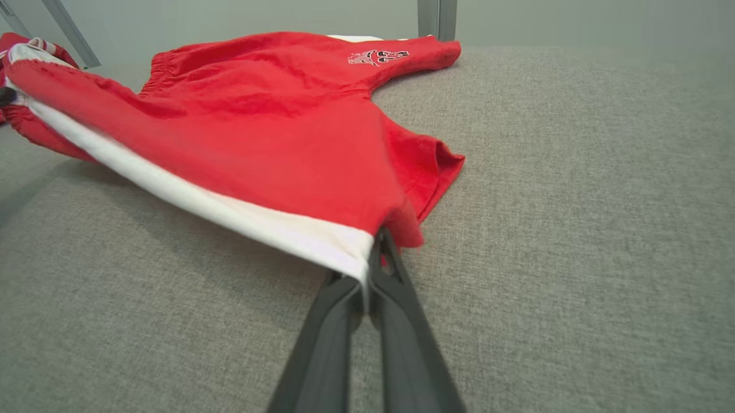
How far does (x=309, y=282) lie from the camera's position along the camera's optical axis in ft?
0.479

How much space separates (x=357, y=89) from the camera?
0.244 meters

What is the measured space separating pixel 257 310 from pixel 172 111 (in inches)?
6.76

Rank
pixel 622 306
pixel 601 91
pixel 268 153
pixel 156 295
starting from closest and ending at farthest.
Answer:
pixel 622 306, pixel 156 295, pixel 268 153, pixel 601 91

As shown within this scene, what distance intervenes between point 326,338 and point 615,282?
125mm

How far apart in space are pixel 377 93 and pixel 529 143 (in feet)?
0.394

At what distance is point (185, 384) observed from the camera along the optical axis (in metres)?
0.126

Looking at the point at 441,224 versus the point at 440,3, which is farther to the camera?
the point at 440,3

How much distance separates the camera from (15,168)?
0.263 metres

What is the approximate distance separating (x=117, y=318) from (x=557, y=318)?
19.4cm

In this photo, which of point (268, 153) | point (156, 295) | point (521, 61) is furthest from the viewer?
point (521, 61)

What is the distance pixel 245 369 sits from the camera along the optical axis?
126 millimetres

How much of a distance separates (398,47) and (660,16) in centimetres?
50.7

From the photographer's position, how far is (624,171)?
0.167 metres

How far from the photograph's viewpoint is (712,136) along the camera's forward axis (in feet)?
0.590

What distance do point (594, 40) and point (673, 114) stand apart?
0.466m

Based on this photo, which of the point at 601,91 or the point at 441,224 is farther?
the point at 601,91

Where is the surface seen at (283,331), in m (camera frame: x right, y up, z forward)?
(-0.035, -0.053, 0.133)

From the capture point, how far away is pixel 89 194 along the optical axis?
8.45 inches

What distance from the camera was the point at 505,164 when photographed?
180mm

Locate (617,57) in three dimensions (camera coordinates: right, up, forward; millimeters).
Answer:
(202, 121, 263)

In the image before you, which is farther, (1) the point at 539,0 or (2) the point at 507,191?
(1) the point at 539,0

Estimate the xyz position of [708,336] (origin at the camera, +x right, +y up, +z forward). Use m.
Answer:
(0.121, -0.046, 0.113)
